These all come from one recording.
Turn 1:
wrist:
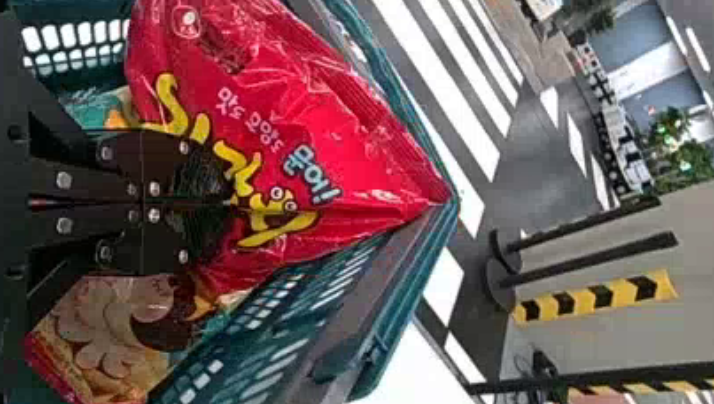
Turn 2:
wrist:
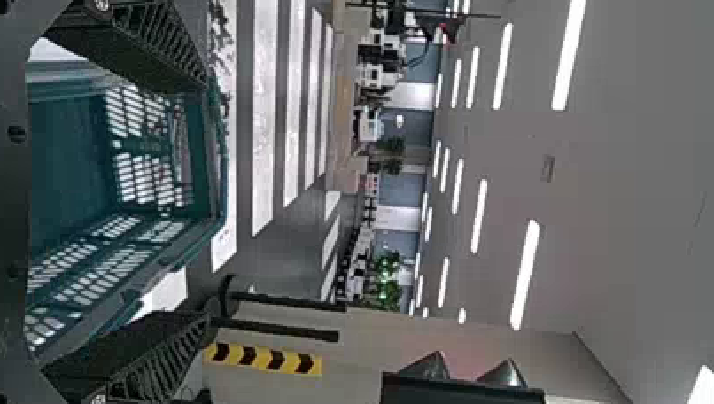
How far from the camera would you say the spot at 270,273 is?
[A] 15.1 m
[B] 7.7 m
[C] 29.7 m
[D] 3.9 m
D
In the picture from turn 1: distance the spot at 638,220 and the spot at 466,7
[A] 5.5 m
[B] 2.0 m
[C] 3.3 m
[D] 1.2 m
C
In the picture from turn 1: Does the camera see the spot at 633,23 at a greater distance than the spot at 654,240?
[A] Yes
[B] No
A
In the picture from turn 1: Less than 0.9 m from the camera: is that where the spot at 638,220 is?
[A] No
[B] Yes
A
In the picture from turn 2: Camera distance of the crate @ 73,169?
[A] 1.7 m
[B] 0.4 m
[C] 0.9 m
B
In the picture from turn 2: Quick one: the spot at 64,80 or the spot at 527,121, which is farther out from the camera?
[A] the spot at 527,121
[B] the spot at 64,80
A
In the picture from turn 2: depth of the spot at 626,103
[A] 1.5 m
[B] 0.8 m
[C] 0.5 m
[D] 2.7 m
D
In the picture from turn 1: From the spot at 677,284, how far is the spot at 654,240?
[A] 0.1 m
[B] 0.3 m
B
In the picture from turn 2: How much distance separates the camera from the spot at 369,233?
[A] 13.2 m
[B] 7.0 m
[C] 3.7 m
A
